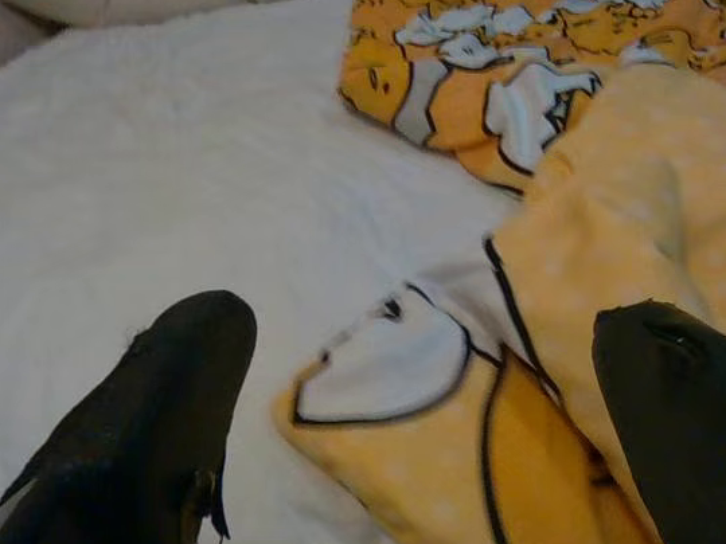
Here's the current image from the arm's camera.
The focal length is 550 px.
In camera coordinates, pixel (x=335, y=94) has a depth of 699 mm.
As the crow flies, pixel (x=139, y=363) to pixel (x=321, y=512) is 249 mm.
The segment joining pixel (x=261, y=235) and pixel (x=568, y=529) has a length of 337 mm.
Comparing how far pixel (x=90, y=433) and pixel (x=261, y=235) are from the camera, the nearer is pixel (x=90, y=433).
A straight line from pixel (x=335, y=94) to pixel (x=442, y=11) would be 298 mm long.
